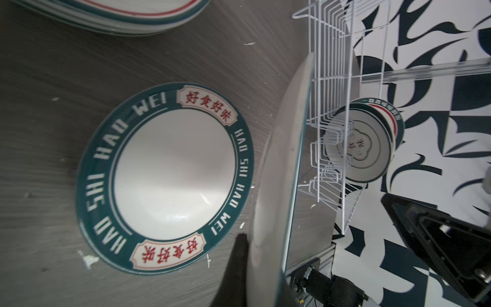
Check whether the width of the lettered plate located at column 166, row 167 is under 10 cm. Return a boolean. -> False
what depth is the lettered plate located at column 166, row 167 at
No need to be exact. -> ~16 cm.
